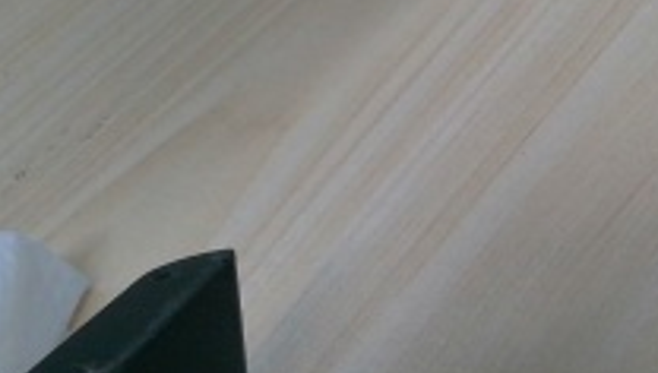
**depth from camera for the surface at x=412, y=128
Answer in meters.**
Approx. 0.153 meters.

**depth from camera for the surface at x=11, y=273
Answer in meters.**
Approx. 0.136 meters.

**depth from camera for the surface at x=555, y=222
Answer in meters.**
Approx. 0.130 meters.

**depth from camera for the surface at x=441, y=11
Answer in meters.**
Approx. 0.168 meters.

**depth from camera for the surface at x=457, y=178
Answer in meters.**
Approx. 0.142 meters.

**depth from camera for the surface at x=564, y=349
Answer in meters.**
Approx. 0.116 meters.

